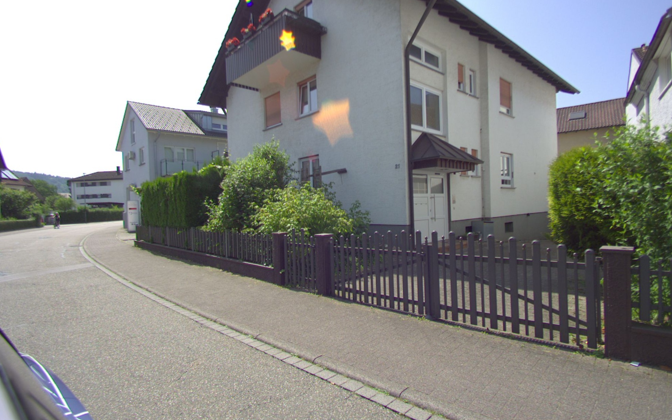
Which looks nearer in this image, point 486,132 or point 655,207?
point 655,207

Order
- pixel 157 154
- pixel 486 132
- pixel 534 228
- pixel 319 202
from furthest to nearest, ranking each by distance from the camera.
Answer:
pixel 157 154
pixel 534 228
pixel 486 132
pixel 319 202

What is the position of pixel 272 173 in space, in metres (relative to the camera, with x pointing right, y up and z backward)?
(-1.68, 0.94, -9.36)

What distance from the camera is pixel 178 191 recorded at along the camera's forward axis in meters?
10.5

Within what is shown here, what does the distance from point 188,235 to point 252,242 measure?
385 cm

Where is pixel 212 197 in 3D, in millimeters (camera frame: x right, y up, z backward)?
(-3834, 377, -10827)

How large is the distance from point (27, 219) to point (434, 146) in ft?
168

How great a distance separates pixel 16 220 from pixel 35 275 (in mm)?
40884

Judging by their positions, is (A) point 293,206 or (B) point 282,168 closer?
(A) point 293,206

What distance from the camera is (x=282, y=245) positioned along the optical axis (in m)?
6.68

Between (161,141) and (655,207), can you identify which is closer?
(655,207)

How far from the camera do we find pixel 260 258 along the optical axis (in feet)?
24.4

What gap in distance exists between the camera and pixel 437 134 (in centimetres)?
1088

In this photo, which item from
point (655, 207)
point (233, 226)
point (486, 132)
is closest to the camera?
point (655, 207)

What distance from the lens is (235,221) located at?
856 cm

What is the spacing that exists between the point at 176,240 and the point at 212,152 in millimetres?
19465

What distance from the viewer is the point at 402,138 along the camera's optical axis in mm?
9507

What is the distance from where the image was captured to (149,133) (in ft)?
82.1

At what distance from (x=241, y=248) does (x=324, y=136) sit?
5.45 m

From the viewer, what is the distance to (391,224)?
987 centimetres

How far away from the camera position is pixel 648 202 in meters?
3.72

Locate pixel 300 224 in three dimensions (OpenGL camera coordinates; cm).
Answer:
(-71, -28, -701)

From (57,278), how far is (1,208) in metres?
41.8
